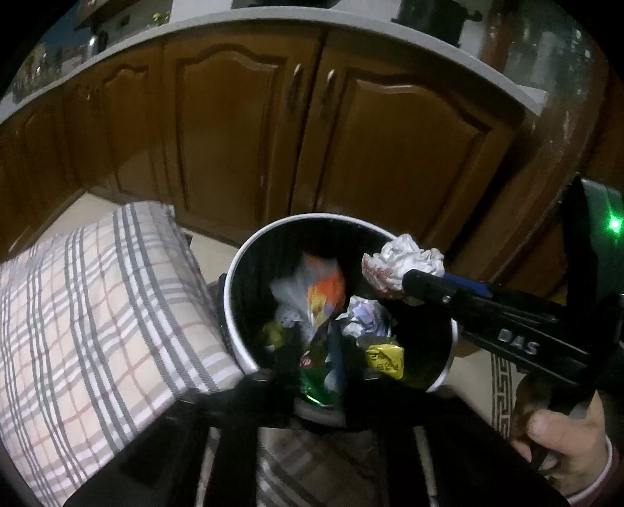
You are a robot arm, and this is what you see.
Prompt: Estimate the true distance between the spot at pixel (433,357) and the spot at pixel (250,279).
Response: Just about 18.9 cm.

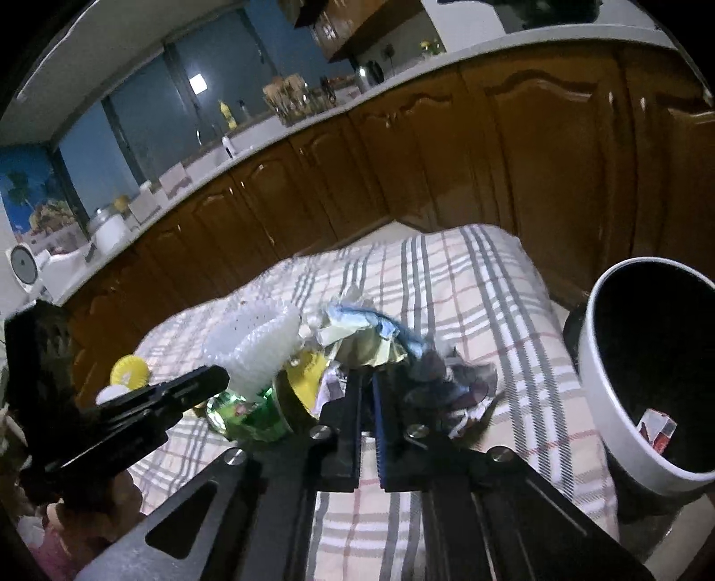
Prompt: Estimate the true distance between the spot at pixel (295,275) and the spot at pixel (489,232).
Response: Just about 28.3 cm.

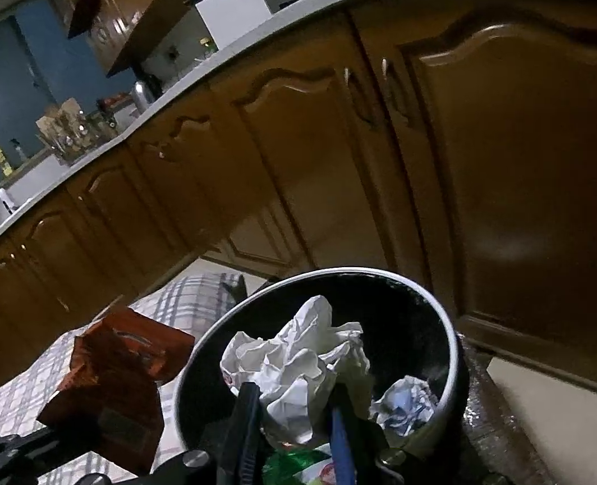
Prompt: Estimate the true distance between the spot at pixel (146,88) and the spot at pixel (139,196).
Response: Just about 54.4 cm.

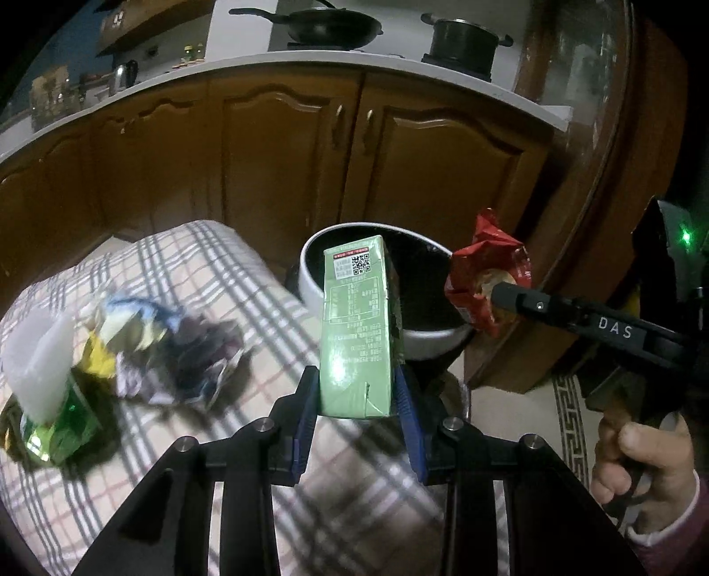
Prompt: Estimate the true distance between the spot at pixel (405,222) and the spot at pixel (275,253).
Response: Just about 42.3 cm.

